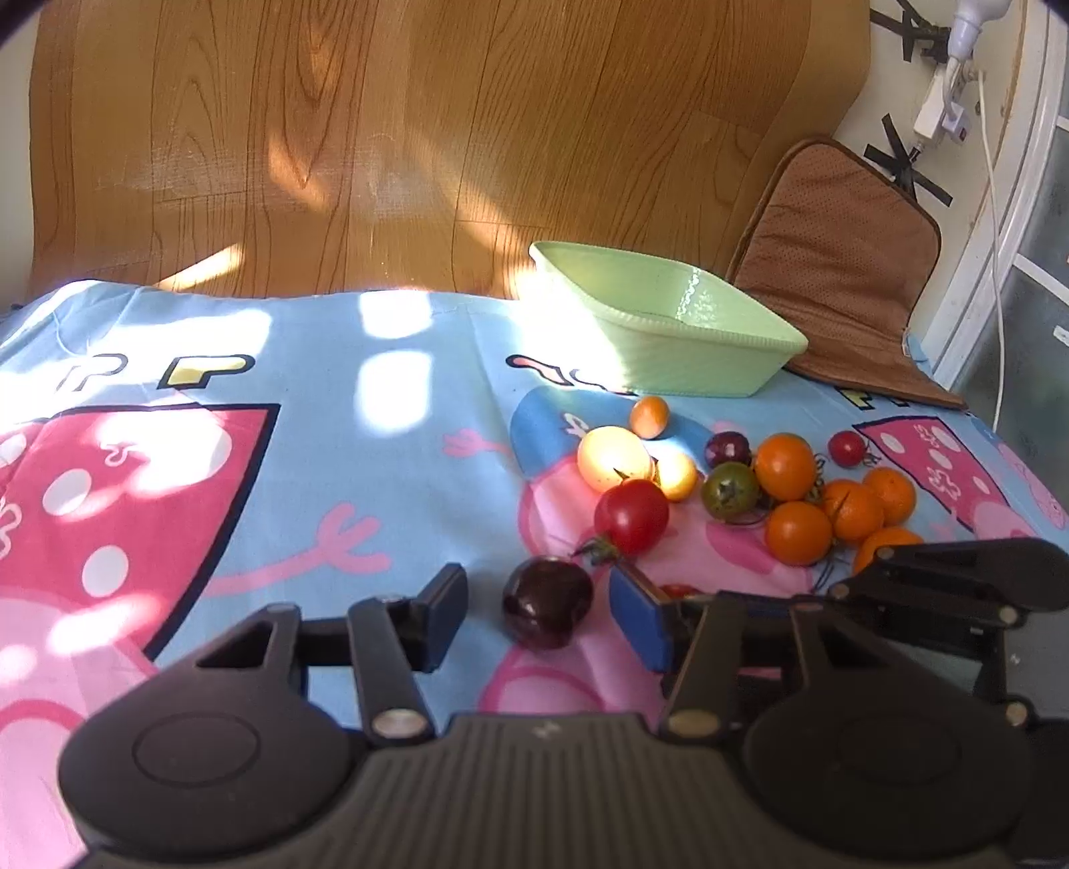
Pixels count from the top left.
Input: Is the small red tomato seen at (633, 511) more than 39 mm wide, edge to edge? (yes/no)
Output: No.
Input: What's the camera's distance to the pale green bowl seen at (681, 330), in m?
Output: I'd estimate 0.260 m.
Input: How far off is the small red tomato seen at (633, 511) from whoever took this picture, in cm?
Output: That's 18.3 cm.
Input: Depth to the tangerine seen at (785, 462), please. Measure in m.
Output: Estimated at 0.206 m.
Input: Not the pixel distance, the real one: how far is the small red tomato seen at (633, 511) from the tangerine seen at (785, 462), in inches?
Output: About 3.2 in, straight-line.
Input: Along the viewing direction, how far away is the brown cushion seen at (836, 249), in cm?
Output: 46.3 cm.
